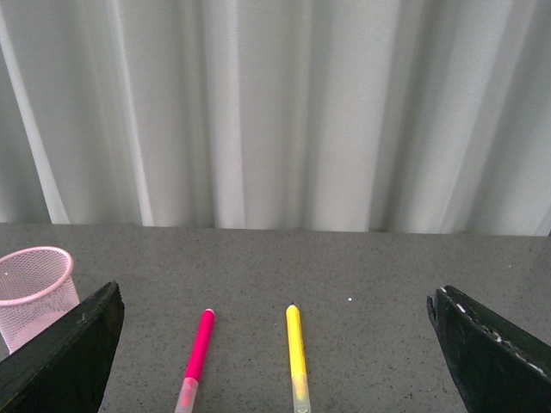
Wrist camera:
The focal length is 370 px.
Which way, and how far, should the hand shift sideways to be centered on the pink pen? Report lengths in cm. Roughly is fine.
6 centimetres to the left
In the direction the gripper is pointing, how far off is the pink pen? Report lengths in cm. Roughly is fine.
15 centimetres
